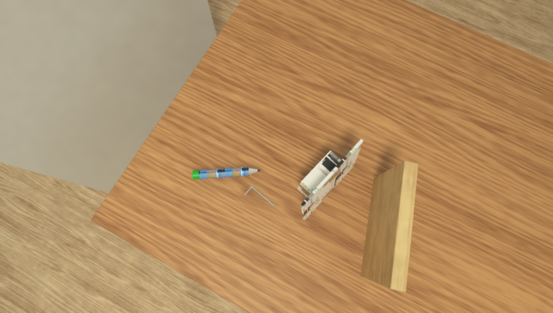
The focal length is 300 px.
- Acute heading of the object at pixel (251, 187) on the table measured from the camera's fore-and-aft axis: 55 degrees
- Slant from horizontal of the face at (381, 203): 90 degrees
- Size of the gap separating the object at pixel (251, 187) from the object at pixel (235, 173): 0.021 meters
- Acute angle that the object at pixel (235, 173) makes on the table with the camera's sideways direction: 4 degrees
